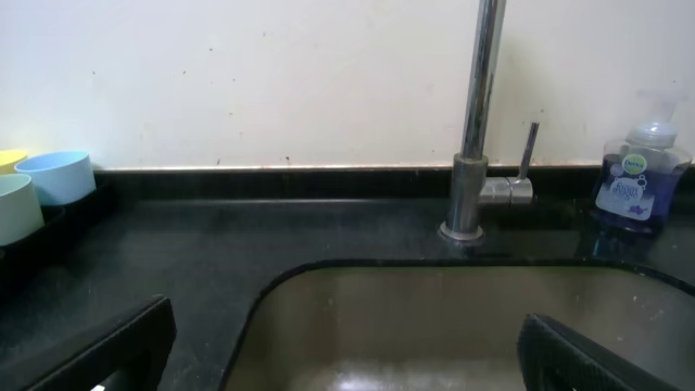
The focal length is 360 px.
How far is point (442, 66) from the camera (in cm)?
48.1
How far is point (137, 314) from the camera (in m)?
0.08
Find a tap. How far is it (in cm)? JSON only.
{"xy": [476, 190], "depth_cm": 41.5}
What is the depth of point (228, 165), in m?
0.55
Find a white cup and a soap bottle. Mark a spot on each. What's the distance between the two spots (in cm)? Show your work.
White cup: pixel (20, 210), depth ≈ 38.3 cm
Soap bottle: pixel (645, 163), depth ≈ 43.9 cm
Difference in the image plane ≈ 72.9 cm
Depth difference = 43.9 − 38.3 = 5.6 cm
Distance = √(difference in the image plane² + depth difference²) = √(72.9² + 5.6²) = 73.1 cm
